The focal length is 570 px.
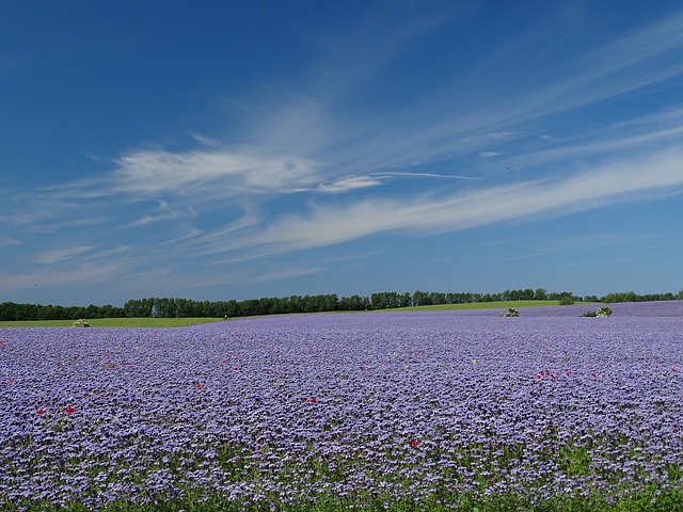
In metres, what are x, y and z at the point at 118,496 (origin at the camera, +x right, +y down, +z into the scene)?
(-2.25, 2.44, 5.73)

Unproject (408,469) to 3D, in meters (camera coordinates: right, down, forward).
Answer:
(0.73, 2.34, 6.20)

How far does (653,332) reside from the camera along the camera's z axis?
1883cm

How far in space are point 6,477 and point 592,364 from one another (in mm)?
9995

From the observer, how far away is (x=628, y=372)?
9.88m

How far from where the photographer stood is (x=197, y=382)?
31.7 feet

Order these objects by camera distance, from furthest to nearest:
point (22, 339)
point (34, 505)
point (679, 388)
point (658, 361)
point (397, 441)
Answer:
point (22, 339) > point (658, 361) > point (679, 388) > point (397, 441) > point (34, 505)

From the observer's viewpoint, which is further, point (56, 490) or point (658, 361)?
point (658, 361)

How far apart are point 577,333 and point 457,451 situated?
13413 millimetres

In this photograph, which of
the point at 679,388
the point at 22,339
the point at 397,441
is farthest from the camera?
the point at 22,339

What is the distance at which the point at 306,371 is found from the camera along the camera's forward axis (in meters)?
10.3

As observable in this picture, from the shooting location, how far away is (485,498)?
225 inches

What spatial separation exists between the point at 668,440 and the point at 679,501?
1674mm

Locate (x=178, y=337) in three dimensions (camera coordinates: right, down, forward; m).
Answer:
(-5.34, 2.68, 18.58)

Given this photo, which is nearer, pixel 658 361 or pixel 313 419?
pixel 313 419

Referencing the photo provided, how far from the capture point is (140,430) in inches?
283

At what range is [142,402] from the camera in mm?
8359

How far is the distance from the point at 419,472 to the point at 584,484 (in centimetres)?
171

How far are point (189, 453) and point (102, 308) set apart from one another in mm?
43780

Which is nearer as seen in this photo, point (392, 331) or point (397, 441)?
point (397, 441)

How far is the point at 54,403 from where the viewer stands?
27.5 feet

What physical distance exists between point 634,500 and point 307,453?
3475 mm

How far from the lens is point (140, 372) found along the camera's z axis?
420 inches
